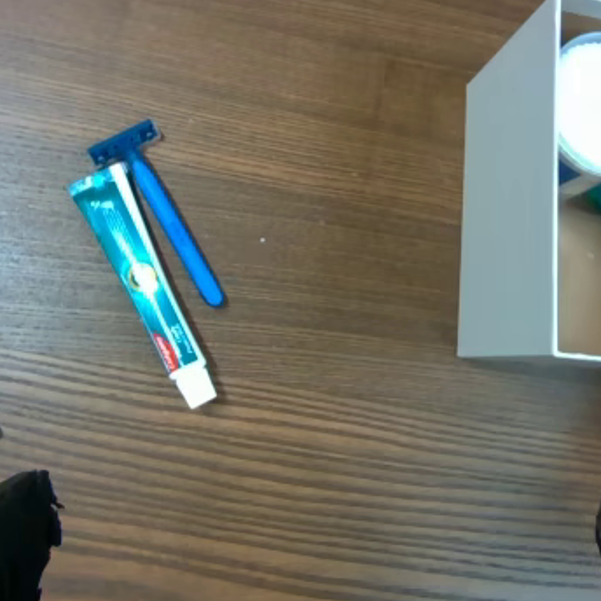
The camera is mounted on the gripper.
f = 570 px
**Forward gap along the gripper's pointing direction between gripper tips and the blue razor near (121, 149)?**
Still 0.258 metres.

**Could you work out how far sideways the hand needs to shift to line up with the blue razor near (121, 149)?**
From here, 0.118 metres left.

